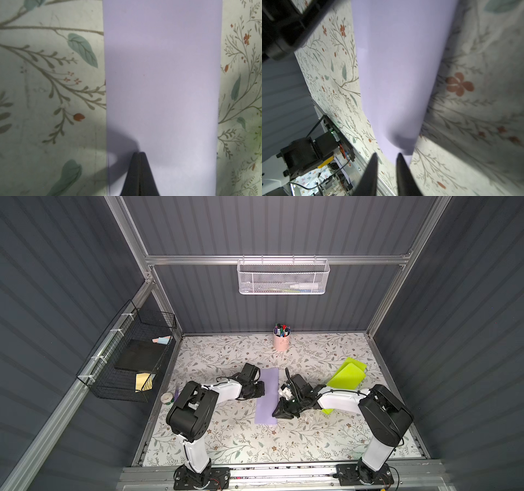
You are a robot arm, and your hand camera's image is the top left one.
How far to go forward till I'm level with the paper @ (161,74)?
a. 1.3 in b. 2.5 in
a

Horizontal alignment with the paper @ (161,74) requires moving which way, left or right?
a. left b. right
b

